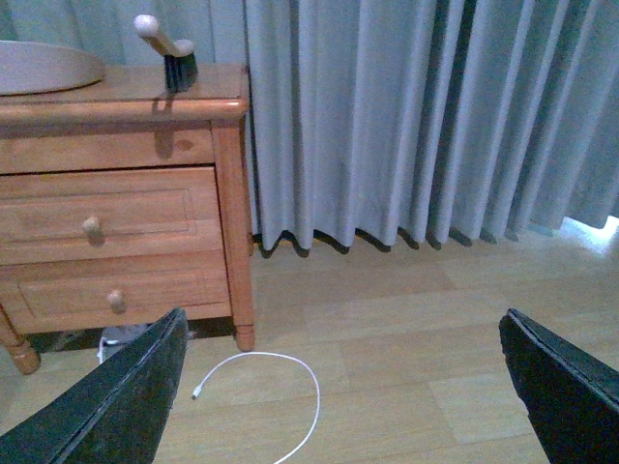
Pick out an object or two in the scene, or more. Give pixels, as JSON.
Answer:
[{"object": "white cable", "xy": [318, 395]}]

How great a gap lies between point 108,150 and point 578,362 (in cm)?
59.1

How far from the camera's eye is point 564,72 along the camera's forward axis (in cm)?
86.9

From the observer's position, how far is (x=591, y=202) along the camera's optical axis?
1.033 m

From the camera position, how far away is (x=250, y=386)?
2.439ft

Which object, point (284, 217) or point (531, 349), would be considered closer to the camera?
point (531, 349)

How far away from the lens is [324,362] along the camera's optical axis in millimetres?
803

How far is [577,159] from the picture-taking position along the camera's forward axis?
948 millimetres

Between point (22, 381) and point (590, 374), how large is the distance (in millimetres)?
941

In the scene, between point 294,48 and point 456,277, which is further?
point 456,277

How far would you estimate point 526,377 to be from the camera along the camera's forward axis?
8.9 centimetres

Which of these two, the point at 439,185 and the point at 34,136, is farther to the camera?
the point at 439,185

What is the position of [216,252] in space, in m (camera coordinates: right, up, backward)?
(-0.159, -0.028, -0.658)

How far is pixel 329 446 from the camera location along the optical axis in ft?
2.115

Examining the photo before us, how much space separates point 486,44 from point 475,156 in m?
0.247

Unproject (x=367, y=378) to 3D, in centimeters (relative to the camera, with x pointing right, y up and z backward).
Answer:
(11.5, -28.5, -76.8)

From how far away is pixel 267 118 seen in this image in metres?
0.860

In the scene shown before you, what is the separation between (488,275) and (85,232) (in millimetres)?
962
